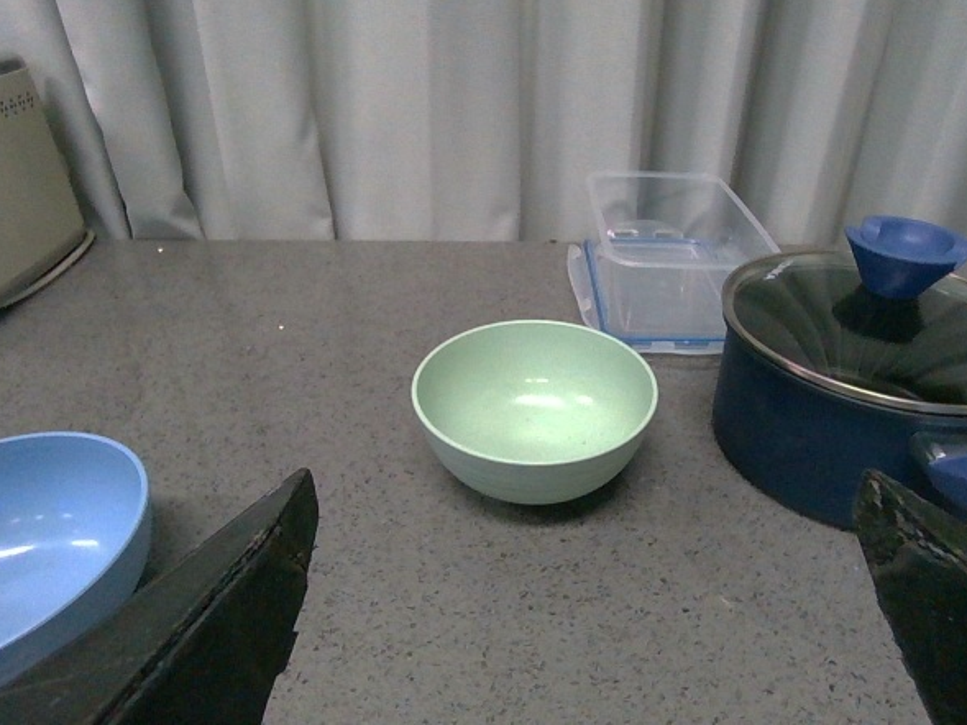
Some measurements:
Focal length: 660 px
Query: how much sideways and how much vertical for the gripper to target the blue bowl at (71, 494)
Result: left 242 mm, down 169 mm
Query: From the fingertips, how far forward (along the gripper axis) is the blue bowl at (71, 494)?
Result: 174 mm
